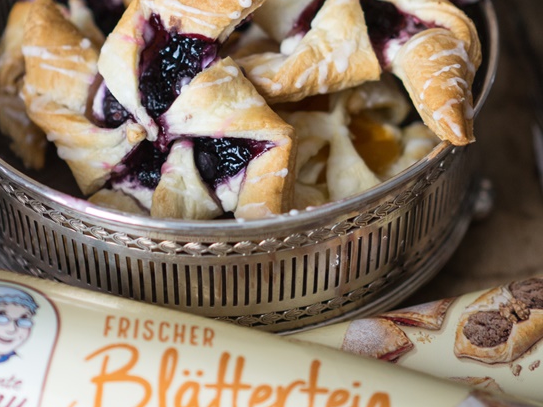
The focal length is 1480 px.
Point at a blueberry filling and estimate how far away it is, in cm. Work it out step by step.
Location: (170, 65)
Edges: (146, 109), (188, 35)
Size in the image = √((188 - 146)² + (109 - 35)²) = 85 px
Physical size ≈ 3.8 cm
Depth = focal length · physical size / size in the image = 1480 · 3.8 / 85 = 66.2 cm
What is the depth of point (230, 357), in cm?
61.4
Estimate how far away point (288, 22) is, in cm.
70.6
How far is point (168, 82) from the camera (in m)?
0.666
